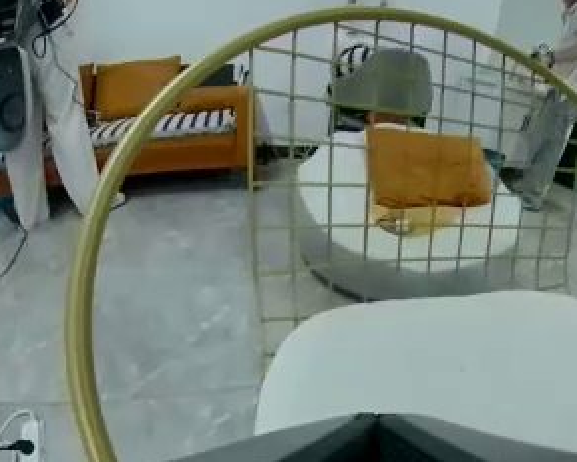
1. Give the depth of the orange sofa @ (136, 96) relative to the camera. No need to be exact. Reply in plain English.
1.7m or so.
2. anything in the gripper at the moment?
No, it doesn't look like the gripper is holding anything.
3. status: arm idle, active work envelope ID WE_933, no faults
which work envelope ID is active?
WE_933
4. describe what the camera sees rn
A room with a grey tiled floor, an orange sofa with a striped cover, a round white seat with an orange cushion on it, and a gold ring with a wire grid in the foreground, with people partly visible at the sides.
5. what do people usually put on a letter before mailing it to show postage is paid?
A stamp
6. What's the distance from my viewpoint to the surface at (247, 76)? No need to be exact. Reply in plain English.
It's 2.0m away.
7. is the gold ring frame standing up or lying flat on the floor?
It's standing upright.
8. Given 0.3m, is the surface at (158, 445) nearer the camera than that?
No
